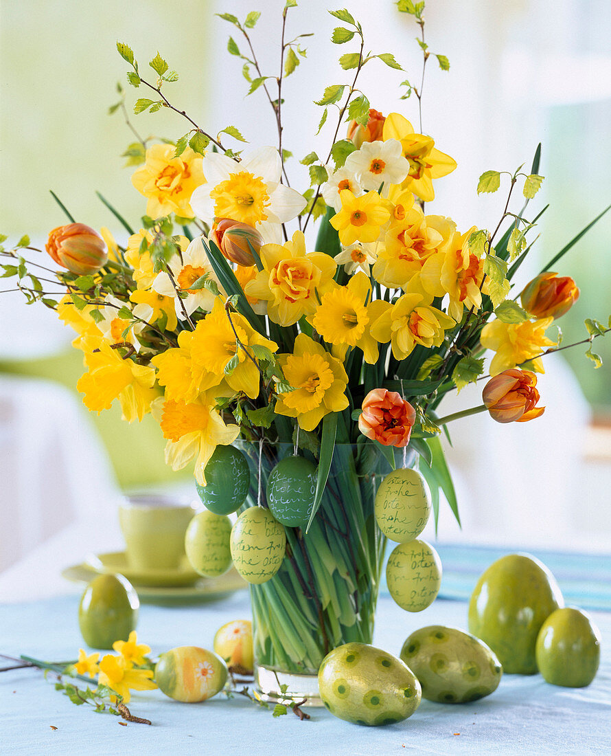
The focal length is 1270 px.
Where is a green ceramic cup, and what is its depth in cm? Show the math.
Location: (154, 530)
Edge pixels: (149, 494), (160, 568)
Apparent size = sqrt((160 - 149)**2 + (568 - 494)**2) = 75 px
Actual size ~ 7.4 cm
Depth = focal length * actual size / apparent size = 1270 * 7.4 / 75 = 125.3 cm
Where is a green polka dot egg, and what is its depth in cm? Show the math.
Location: (367, 686)
Edge pixels: (318, 669), (419, 702)
Apparent size = sqrt((419 - 318)**2 + (702 - 669)**2) = 106 px
Actual size ~ 7.5 cm
Depth = focal length * actual size / apparent size = 1270 * 7.5 / 106 = 89.9 cm
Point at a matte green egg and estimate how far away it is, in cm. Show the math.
Location: (513, 609)
Edge pixels: (506, 672), (520, 554)
Apparent size = sqrt((520 - 506)**2 + (672 - 554)**2) = 119 px
Actual size ~ 9.8 cm
Depth = focal length * actual size / apparent size = 1270 * 9.8 / 119 = 104.6 cm
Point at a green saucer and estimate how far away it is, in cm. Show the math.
Location: (170, 591)
Edge pixels: (62, 576), (246, 587)
Apparent size = sqrt((246 - 62)**2 + (587 - 576)**2) = 184 px
Actual size ~ 17.8 cm
Depth = focal length * actual size / apparent size = 1270 * 17.8 / 184 = 122.9 cm
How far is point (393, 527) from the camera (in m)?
0.90
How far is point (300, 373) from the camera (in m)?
0.89
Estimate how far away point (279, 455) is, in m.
0.93
